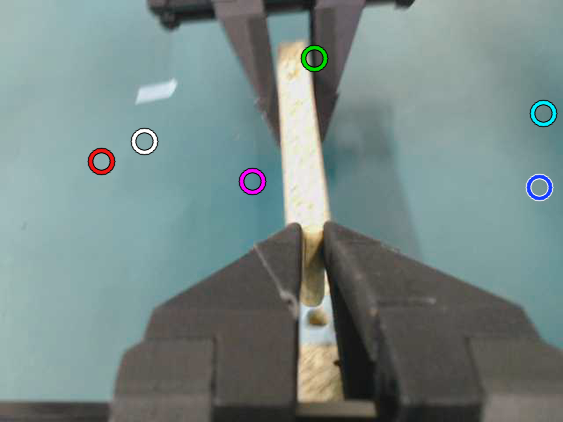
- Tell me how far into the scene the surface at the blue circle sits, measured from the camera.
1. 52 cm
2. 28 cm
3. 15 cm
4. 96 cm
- 2
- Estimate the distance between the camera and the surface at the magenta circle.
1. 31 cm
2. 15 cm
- 1
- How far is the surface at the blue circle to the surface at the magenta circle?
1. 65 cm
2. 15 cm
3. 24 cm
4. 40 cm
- 2
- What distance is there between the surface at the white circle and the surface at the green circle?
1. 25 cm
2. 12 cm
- 2
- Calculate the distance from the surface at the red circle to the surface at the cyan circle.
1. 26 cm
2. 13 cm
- 1
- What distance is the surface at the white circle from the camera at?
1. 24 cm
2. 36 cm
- 2
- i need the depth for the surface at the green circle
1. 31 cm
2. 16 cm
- 1
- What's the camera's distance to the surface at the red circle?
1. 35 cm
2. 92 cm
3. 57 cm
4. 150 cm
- 1
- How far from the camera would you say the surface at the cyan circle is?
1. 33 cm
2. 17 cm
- 1
